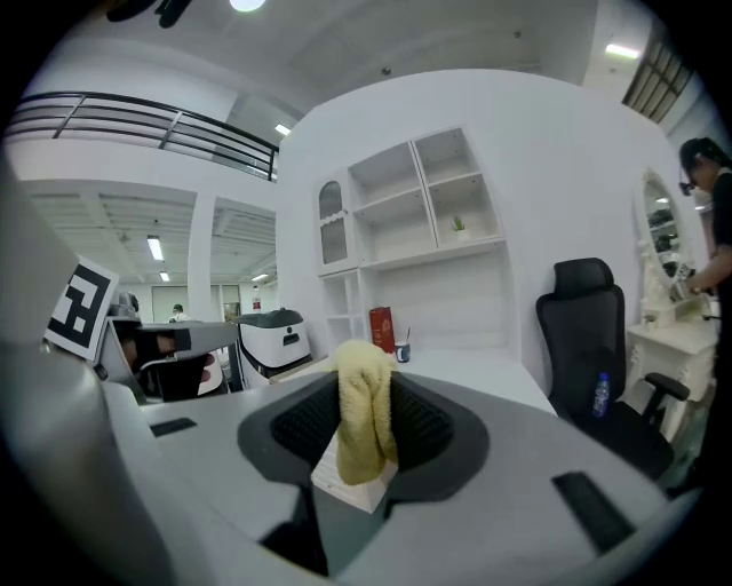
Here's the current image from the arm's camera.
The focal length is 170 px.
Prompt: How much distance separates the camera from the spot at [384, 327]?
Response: 93.1 centimetres

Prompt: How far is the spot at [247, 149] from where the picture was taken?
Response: 180.8 centimetres

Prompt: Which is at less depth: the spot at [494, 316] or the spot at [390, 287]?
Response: The spot at [494, 316]

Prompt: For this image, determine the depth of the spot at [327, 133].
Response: 142.7 centimetres

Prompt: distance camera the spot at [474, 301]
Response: 84.7 centimetres

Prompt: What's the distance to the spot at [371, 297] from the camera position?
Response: 96.4 centimetres

